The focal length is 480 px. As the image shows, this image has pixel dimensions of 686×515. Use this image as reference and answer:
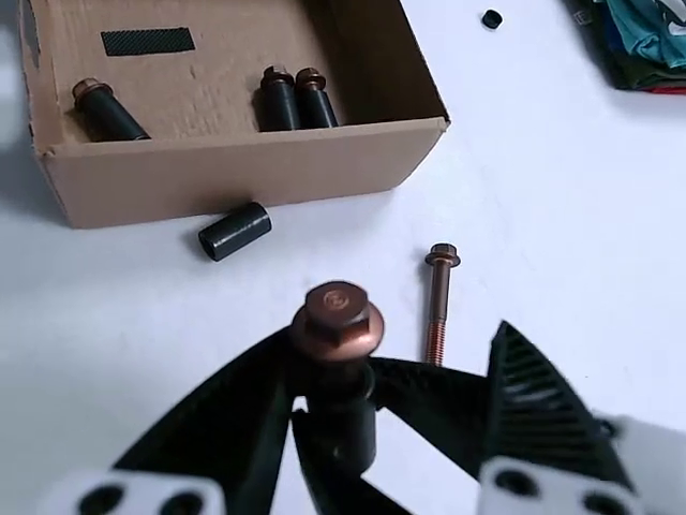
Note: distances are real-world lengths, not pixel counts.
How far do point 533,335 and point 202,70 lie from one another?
255mm

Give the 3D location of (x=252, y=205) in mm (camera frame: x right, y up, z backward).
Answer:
(-48, 28, -253)

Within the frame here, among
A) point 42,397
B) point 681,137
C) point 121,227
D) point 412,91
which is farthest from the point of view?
point 681,137

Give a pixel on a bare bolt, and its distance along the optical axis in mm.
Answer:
[440, 306], 271 mm

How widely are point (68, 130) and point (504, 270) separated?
0.261 metres

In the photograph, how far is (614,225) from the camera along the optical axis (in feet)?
1.153

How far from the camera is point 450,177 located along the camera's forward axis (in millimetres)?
323

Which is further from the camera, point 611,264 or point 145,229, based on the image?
point 611,264

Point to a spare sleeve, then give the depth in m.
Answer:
[234,232], 0.244 m

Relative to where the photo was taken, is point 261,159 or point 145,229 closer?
point 261,159

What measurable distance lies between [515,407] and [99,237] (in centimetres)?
21.4

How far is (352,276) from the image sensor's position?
27.1cm

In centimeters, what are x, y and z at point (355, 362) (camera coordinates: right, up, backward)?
(0.3, -2.4, -11.2)

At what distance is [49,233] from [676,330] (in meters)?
0.382

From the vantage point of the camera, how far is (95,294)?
0.227m

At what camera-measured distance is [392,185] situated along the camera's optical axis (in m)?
0.297

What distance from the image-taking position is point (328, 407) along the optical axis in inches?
4.64

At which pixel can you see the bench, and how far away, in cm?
(557, 215), 33.9 cm

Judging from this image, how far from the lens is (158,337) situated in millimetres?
228

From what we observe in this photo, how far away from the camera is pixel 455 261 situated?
28.1 centimetres

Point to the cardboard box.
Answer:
(247, 172)
